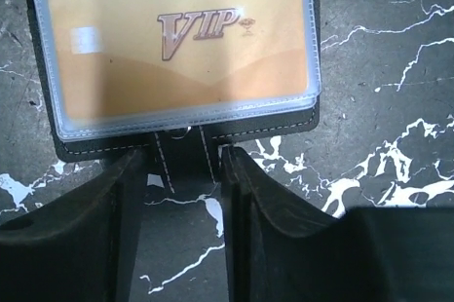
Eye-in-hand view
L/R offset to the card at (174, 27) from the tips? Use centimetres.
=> Left: 0.2cm.
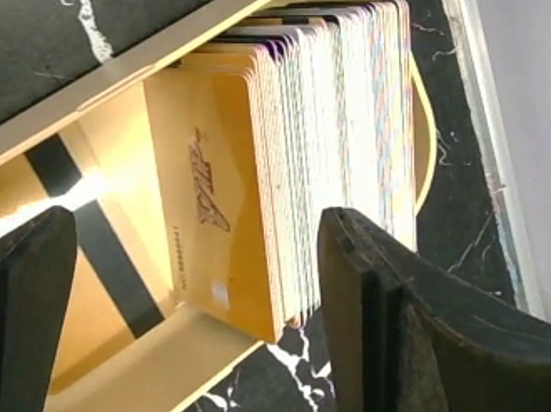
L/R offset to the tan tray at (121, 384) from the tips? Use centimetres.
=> Left: 2.9cm.
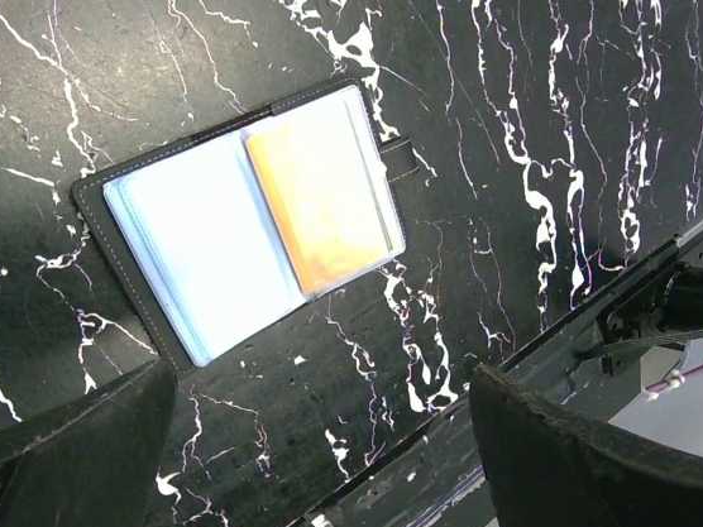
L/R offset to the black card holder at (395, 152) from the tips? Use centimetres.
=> Right: 3.8cm.
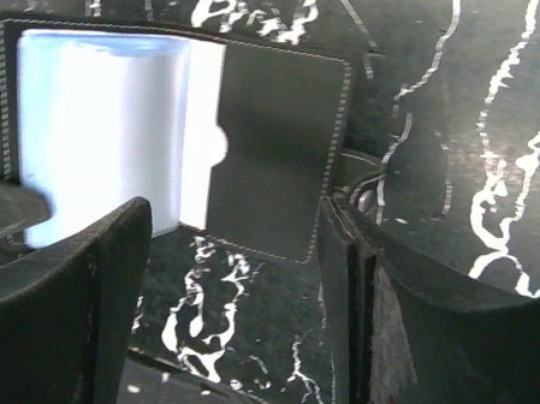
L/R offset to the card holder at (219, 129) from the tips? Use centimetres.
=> Left: 0.9cm.
